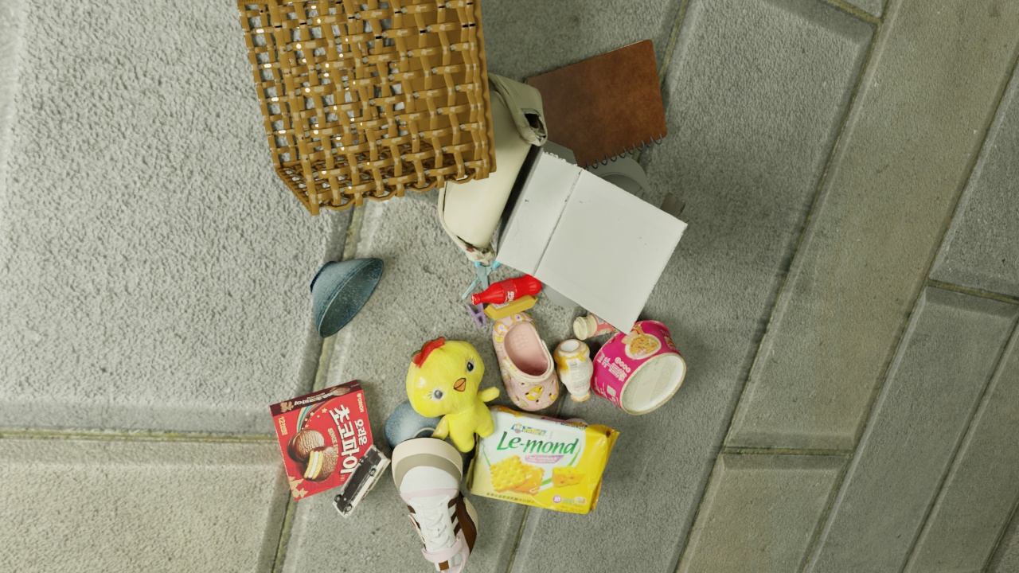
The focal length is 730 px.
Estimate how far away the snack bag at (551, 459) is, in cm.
125.0
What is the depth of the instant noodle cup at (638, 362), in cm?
130.0
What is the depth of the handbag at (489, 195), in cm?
100.5
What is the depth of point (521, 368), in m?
1.17
